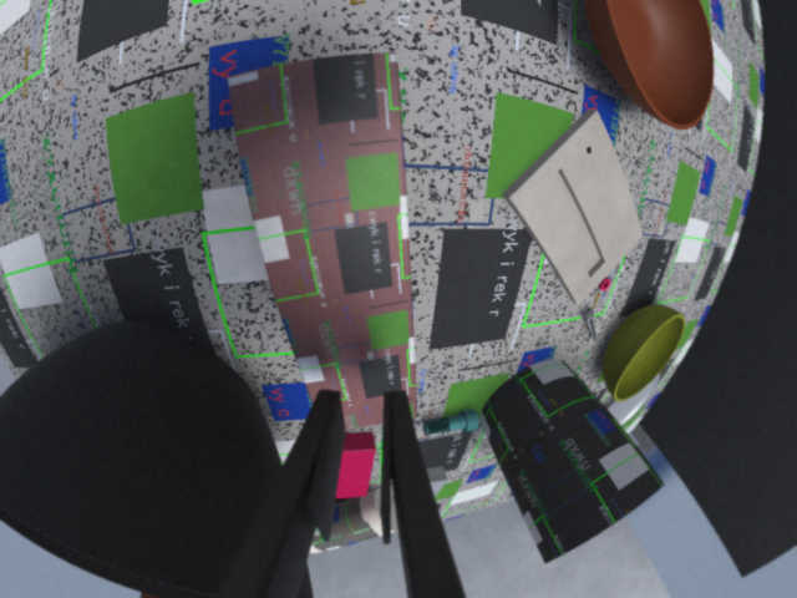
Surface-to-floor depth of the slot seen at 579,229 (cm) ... 0.5
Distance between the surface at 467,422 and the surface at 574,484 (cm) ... 10.0
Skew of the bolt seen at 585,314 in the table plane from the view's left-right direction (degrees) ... 53
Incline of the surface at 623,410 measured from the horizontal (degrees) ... 1
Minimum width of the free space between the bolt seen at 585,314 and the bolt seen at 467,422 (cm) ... 11.4
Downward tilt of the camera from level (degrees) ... 56
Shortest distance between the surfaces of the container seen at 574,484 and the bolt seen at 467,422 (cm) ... 1.1
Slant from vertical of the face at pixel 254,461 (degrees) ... 11
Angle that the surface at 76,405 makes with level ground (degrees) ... 82
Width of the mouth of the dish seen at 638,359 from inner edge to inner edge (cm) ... 10.3
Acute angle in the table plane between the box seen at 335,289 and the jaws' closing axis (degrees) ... 86
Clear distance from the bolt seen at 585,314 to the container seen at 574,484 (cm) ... 3.3
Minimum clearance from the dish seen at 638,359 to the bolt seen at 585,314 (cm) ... 3.1
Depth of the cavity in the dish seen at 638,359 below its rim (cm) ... 3.4
